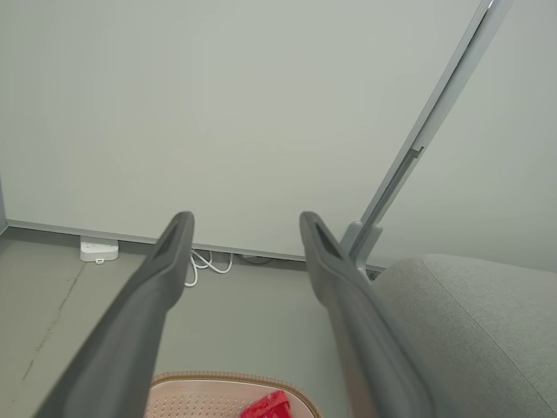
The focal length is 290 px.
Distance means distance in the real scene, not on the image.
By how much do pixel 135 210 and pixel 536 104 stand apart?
1114mm

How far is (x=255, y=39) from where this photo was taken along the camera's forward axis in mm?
556

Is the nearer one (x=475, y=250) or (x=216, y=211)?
(x=216, y=211)

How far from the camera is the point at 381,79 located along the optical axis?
26.10 inches

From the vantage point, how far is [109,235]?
71.2cm

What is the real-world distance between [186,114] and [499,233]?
1.142 m

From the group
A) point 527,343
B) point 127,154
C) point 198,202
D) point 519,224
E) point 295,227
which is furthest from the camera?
point 519,224

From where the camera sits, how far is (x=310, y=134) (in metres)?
0.696

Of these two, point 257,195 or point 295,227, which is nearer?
point 257,195

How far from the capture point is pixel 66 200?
0.636m

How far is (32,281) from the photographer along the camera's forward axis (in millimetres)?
604

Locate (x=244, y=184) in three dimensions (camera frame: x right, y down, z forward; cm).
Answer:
(-8.6, -6.4, 72.6)

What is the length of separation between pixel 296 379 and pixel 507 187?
0.883 meters

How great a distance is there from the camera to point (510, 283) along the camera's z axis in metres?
0.574

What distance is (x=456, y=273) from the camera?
1.855 feet

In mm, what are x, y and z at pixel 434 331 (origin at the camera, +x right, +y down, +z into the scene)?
(265, 208, 502)

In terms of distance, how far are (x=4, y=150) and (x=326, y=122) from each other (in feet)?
2.373

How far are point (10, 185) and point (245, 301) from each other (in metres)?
0.634

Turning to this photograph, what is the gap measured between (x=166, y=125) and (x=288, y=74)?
28.8cm

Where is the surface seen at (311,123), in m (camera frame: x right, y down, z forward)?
(0.080, -0.205, 0.680)

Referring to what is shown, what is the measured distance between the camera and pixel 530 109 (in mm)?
798

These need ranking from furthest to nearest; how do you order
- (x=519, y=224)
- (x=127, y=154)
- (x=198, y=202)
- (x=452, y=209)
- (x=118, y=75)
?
1. (x=519, y=224)
2. (x=452, y=209)
3. (x=198, y=202)
4. (x=127, y=154)
5. (x=118, y=75)

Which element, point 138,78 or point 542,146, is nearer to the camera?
point 138,78
